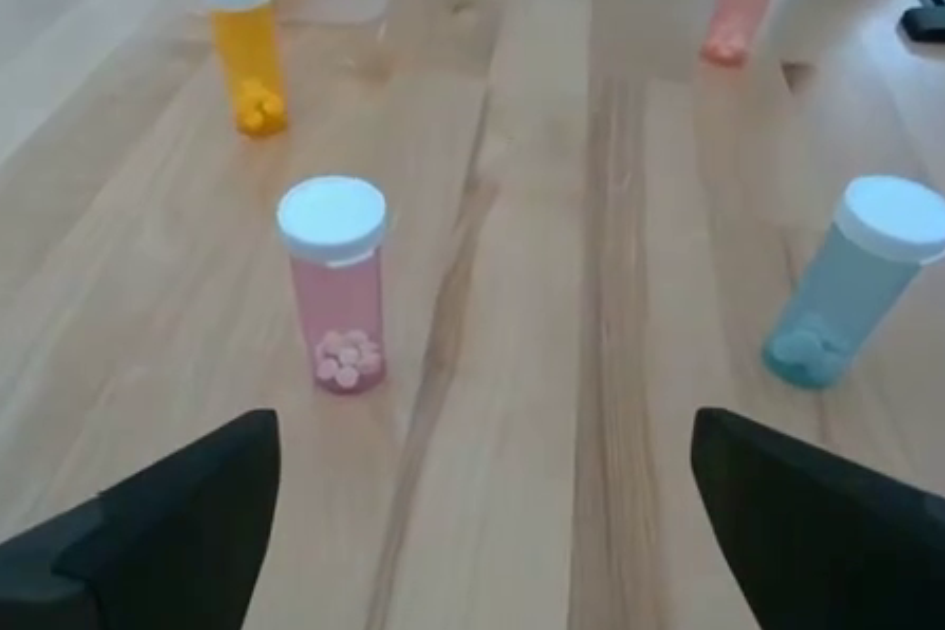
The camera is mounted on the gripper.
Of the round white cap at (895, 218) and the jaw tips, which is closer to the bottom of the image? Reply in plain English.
The jaw tips are nearer the bottom of the image than the round white cap at (895, 218).

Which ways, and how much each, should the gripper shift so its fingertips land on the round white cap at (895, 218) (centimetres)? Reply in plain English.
From the current fingertip position, the round white cap at (895, 218) is reached by moving 10.4 centimeters right, 2.3 centimeters up and 6.9 centimeters forward.

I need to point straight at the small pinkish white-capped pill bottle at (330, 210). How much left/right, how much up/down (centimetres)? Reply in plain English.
In the wrist camera view, aligning the jaws with the small pinkish white-capped pill bottle at (330, 210) takes a move of 3.4 centimeters left and 2.5 centimeters up.

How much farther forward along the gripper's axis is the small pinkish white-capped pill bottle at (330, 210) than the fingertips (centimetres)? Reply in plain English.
The fingertips would draw even with the small pinkish white-capped pill bottle at (330, 210) after a forward move of 6.9 centimeters.

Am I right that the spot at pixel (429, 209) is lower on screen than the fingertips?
No.

